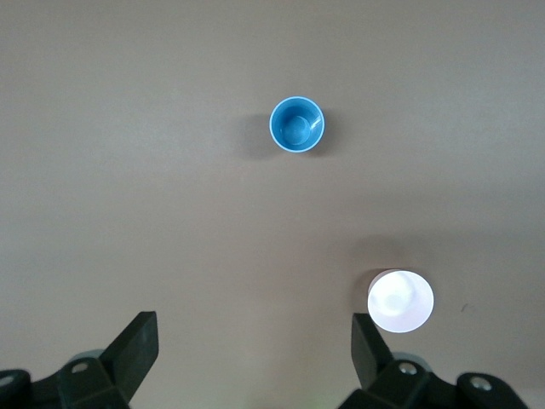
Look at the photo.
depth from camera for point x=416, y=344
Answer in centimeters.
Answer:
Close to 65.8 centimeters.
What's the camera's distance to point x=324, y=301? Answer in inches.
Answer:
The depth is 25.7 inches.
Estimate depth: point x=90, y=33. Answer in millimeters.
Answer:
Somewhere near 593 millimeters.
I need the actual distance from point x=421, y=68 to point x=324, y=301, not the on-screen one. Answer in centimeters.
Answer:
~46.5 centimeters
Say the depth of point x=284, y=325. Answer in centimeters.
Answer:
Roughly 66.3 centimeters.
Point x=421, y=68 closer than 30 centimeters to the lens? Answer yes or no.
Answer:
no
